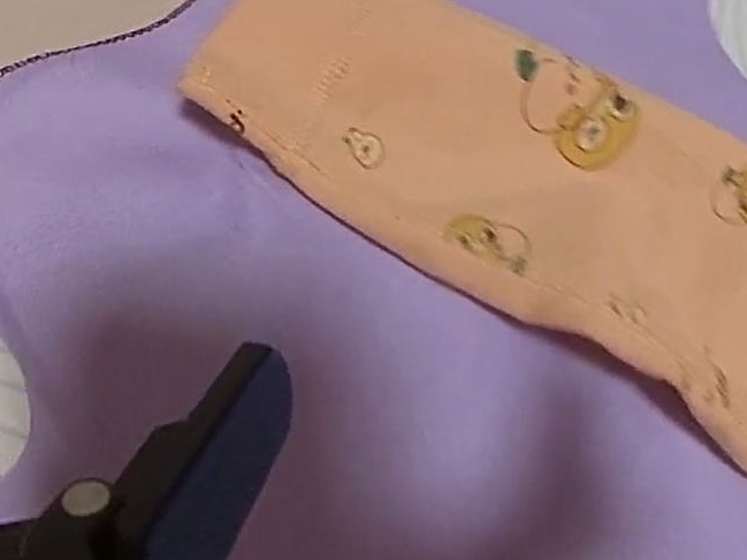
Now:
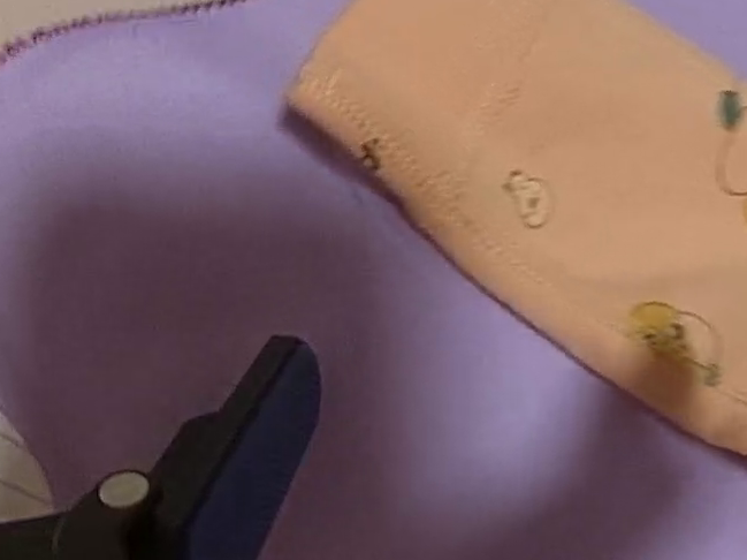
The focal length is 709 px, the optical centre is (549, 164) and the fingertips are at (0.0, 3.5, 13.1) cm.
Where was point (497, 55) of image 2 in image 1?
[331, 44]
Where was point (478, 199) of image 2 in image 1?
[322, 149]
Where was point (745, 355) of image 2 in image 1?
[554, 254]
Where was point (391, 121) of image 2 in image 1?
[251, 97]
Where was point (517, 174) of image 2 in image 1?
[353, 130]
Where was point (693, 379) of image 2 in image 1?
[503, 270]
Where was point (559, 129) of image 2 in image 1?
[384, 93]
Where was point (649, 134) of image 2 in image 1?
[458, 89]
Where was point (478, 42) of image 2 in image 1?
[315, 36]
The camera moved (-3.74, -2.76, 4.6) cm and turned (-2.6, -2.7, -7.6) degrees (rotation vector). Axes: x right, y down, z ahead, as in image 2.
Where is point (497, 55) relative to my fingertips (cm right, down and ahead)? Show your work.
In image 1: (331, 44)
Lens distortion: too large to triangulate
Depth by eye ≈ 15.4 cm
Right of the camera = (x - centre x) · depth / focal length = (497 - 549) · 15.4 / 709 = -1.1 cm
Down from the camera = (y - centre y) · depth / focal length = (55 - 164) · 15.4 / 709 = -2.4 cm
Offset = (right, down, depth) - fingertips = (-1.1, -2.4, 15.4) - (0.0, 3.5, 13.1) = (-1.1, -5.9, 2.3) cm
Would closing now pinch that exact spot? no
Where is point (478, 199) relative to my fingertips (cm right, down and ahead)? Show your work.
In image 1: (322, 149)
Lens distortion: too large to triangulate
Depth by eye ≈ 14.6 cm
Right of the camera = (x - centre x) · depth / focal length = (478 - 549) · 14.6 / 709 = -1.5 cm
Down from the camera = (y - centre y) · depth / focal length = (199 - 164) · 14.6 / 709 = 0.7 cm
Offset = (right, down, depth) - fingertips = (-1.5, 0.7, 14.6) - (0.0, 3.5, 13.1) = (-1.5, -2.8, 1.5) cm
Would closing now pinch that exact spot? no
